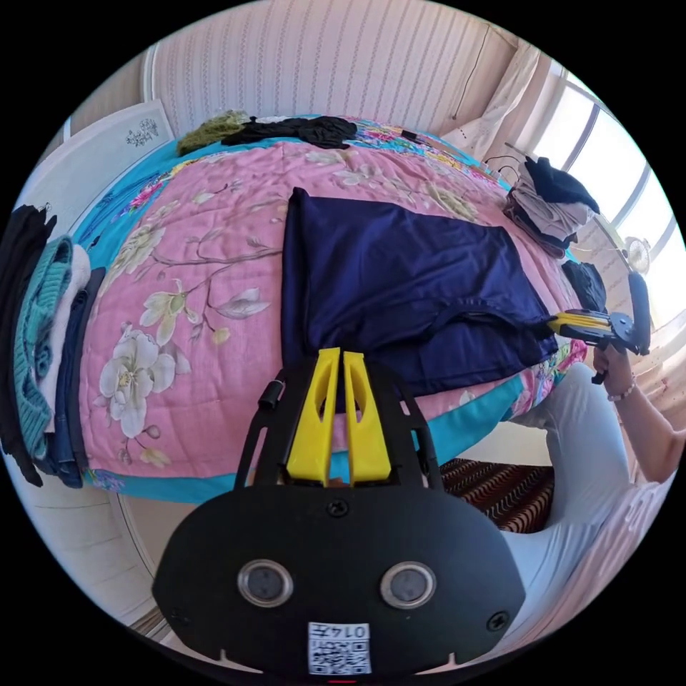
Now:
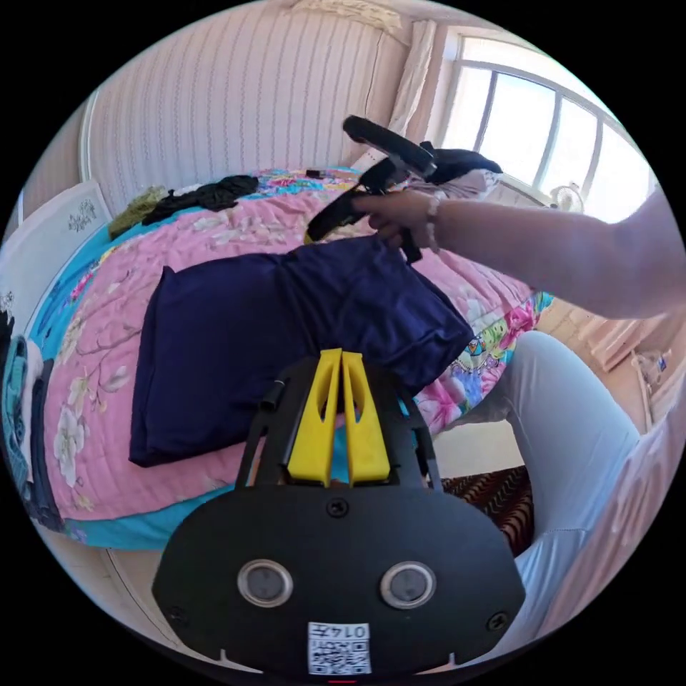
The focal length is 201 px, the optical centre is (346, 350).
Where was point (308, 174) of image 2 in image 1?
[404, 134]
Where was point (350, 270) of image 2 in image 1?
[484, 261]
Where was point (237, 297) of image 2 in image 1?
[398, 252]
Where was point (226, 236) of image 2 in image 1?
[350, 177]
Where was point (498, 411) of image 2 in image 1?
[536, 420]
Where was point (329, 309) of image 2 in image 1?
[477, 293]
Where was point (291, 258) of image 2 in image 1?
[432, 227]
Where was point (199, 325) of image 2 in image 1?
[363, 268]
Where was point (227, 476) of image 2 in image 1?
hidden
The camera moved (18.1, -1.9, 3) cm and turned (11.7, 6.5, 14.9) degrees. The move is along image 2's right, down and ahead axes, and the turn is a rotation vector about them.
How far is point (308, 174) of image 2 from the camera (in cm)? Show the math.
Same point in image 1: (404, 134)
Lens distortion: too large to triangulate
Estimated depth ≈ 103.8 cm
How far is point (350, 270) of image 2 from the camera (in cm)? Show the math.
Same point in image 1: (484, 261)
Lens distortion: too large to triangulate
Estimated depth ≈ 35.3 cm
